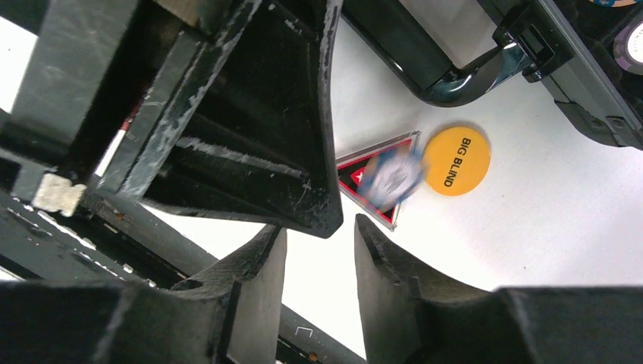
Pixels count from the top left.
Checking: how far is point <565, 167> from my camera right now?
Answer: It's about 23.2 cm away.
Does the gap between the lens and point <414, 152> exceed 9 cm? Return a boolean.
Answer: true
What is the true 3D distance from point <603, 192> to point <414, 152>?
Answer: 15.4 cm
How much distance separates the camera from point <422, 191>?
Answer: Roughly 22.6 cm.
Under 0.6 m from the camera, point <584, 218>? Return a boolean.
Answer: true
